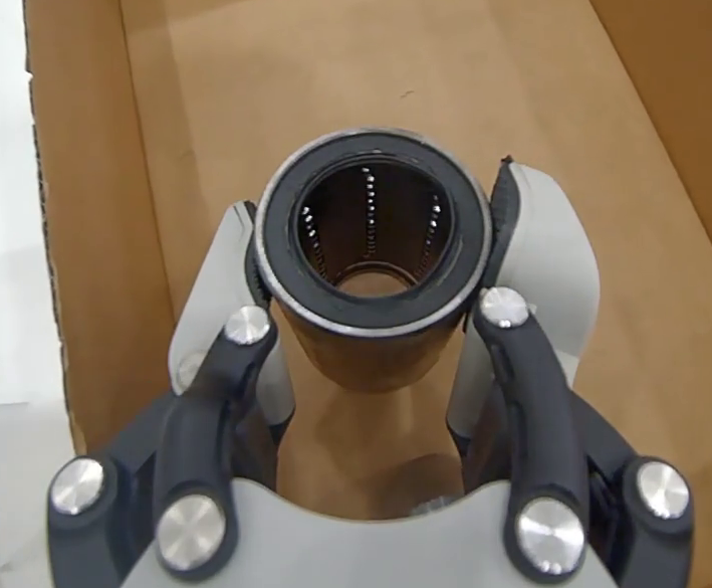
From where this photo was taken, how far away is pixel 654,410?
About 16.5 cm from the camera.

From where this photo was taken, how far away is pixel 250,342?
About 8.9 cm from the camera.

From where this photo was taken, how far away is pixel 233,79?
About 18.9 cm from the camera.

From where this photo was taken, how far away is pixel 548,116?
About 17.7 cm from the camera.

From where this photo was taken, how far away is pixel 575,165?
About 17.5 cm from the camera.

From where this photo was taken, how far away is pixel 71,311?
About 12.3 cm from the camera.

